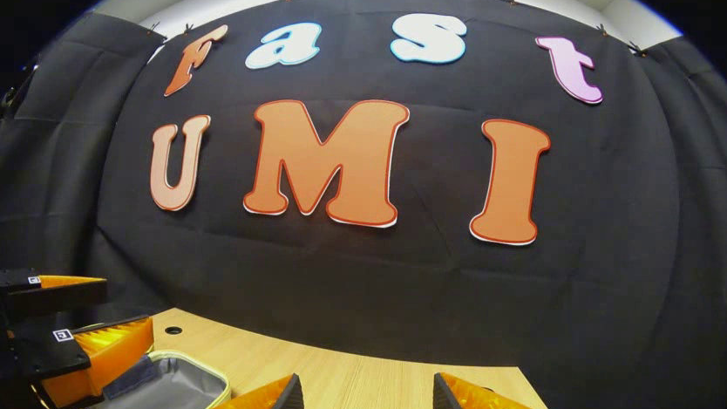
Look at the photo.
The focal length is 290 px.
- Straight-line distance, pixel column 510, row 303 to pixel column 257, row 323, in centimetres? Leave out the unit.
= 63.5
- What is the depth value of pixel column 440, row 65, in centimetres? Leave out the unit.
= 55.8
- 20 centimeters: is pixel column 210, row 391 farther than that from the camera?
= Yes.
